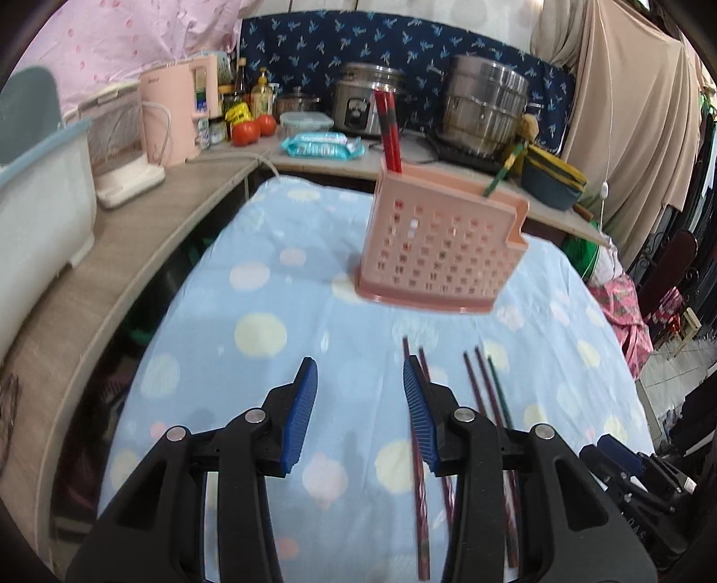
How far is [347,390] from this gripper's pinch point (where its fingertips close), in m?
0.12

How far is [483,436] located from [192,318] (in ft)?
0.93

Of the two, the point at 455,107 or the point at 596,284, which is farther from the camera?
the point at 596,284

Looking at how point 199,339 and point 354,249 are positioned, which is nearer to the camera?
point 199,339

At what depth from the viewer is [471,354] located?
0.28 m

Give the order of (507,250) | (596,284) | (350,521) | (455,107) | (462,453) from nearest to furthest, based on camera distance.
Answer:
1. (462,453)
2. (350,521)
3. (507,250)
4. (455,107)
5. (596,284)

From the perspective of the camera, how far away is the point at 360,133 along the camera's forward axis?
76.9 cm

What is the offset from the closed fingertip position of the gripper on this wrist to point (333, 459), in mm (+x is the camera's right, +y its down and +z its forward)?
(-20, 97, 56)

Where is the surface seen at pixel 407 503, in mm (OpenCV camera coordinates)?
(37, 165, 166)

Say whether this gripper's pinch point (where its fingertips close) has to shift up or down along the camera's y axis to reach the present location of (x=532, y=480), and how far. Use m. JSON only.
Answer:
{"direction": "down", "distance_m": 0.018}

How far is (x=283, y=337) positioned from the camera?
259 mm

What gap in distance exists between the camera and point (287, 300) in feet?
0.96

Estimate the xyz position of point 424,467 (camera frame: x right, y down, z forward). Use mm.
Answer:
(54, 145, 189)

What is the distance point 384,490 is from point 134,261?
346 mm

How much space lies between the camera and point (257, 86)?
73.7cm

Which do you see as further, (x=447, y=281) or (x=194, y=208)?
(x=194, y=208)

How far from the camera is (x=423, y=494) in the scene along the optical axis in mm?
172

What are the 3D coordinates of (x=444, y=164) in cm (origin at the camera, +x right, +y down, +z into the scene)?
(25.0, -37.3, 72.5)

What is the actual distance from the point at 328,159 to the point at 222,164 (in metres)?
0.25

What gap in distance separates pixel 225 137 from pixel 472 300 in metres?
0.81

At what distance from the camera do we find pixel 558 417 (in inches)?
8.87

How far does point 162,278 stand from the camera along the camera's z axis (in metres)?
0.29

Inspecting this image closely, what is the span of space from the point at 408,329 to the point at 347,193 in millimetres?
325

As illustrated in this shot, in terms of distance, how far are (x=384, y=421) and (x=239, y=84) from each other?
3.686 ft

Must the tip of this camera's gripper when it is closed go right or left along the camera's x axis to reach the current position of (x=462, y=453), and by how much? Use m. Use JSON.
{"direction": "right", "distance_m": 0.030}

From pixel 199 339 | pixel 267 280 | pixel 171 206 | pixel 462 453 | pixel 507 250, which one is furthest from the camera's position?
pixel 171 206

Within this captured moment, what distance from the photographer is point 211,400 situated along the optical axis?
0.656 ft
